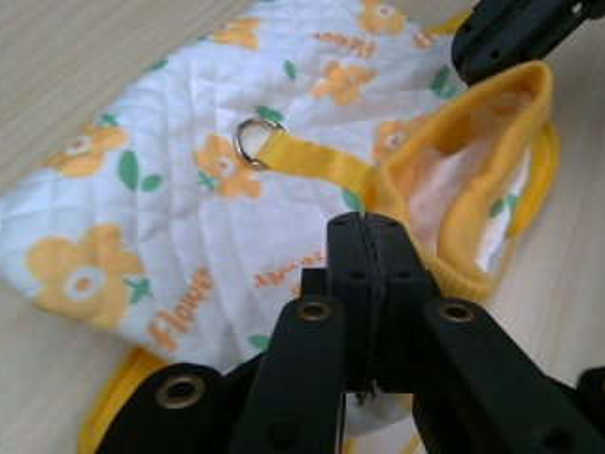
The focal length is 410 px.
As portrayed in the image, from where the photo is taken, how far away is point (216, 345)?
0.370 feet

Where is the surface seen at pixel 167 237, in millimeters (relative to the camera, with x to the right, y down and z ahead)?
(-43, 3, 134)

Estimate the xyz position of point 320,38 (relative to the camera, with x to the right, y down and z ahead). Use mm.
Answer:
(8, -86, 187)

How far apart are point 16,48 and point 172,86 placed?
0.355 feet

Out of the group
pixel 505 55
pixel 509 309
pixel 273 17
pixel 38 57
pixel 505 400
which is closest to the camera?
pixel 505 400

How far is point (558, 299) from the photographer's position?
0.550 ft

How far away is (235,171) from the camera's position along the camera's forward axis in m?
0.164

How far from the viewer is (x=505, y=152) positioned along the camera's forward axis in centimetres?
11.2

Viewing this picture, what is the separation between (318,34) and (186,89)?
68mm

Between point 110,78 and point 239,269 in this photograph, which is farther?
point 110,78

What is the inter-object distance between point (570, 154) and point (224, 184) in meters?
0.183

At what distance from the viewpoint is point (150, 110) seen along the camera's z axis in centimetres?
15.2

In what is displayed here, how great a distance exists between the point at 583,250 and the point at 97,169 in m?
0.203

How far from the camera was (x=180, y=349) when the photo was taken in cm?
11.0

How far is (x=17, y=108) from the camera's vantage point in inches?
7.45

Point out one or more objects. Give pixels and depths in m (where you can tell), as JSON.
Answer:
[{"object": "yellow webbing strap", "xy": [320, 161], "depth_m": 0.161}, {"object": "yellow ribbed collar", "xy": [503, 142], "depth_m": 0.113}, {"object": "small metal ring", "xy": [254, 142]}]

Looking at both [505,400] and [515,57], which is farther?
[515,57]

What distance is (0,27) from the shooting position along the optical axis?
0.213 metres
